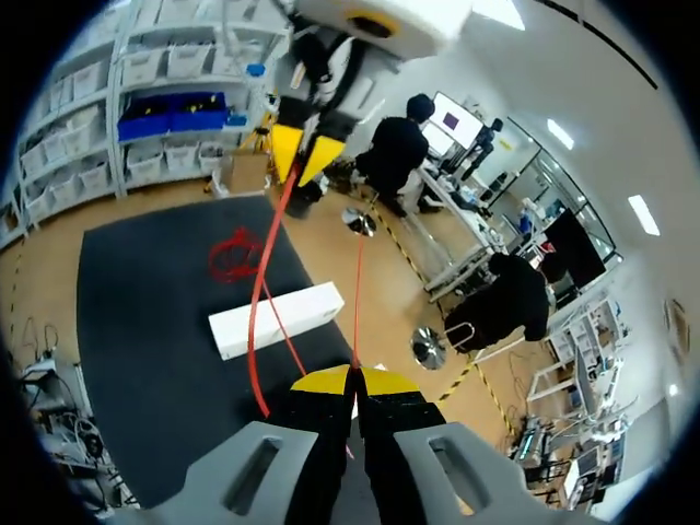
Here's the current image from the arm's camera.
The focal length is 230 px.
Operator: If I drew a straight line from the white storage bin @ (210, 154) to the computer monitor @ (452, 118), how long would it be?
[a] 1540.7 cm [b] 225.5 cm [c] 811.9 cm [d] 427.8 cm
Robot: [b] 225.5 cm
